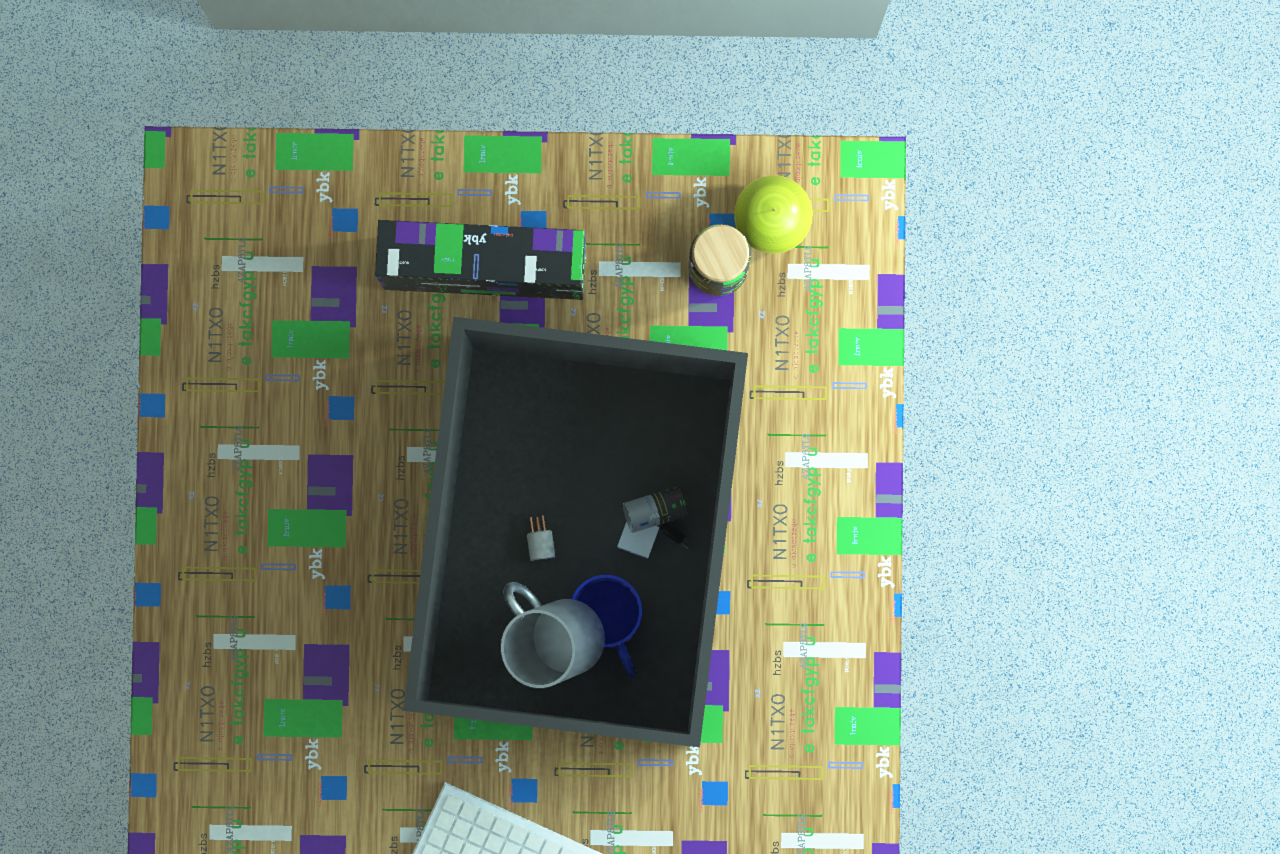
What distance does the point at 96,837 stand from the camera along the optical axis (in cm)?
474.0

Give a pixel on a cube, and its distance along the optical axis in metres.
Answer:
(638, 541), 4.004 metres

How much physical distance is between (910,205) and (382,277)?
1.061 metres

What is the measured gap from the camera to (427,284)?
3980mm

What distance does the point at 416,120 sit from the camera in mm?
4802

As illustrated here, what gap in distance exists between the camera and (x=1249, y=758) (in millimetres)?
4745

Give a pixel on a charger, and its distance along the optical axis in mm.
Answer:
(540, 542), 4001 mm

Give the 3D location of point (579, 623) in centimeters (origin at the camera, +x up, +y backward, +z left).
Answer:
(-20.0, -386.3, 6.2)

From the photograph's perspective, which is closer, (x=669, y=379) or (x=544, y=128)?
(x=669, y=379)

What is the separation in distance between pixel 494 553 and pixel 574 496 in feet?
0.342

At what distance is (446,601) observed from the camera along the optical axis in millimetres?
4034

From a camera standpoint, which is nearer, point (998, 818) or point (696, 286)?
point (696, 286)

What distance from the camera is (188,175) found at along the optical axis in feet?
13.348

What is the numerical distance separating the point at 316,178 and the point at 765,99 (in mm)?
904

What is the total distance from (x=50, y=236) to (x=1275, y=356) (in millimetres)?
1551

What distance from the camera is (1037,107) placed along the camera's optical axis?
15.755ft

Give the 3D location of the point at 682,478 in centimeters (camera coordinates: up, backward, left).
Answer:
(-5.5, -404.3, -4.5)

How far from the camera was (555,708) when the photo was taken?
4.026m
